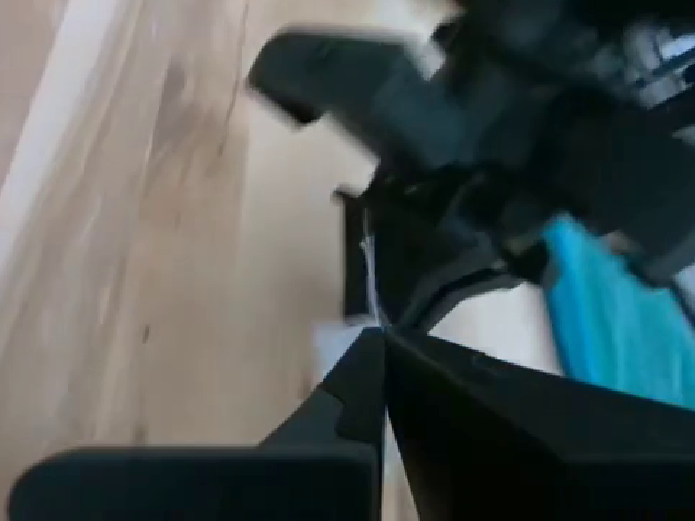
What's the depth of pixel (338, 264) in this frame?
Roughly 24.4 cm

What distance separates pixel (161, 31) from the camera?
Roughly 22.2 cm

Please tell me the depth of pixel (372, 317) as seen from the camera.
Roughly 17.9 cm

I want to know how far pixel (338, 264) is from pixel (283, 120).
Roughly 8.4 cm

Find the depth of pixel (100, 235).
Roughly 17.1 cm

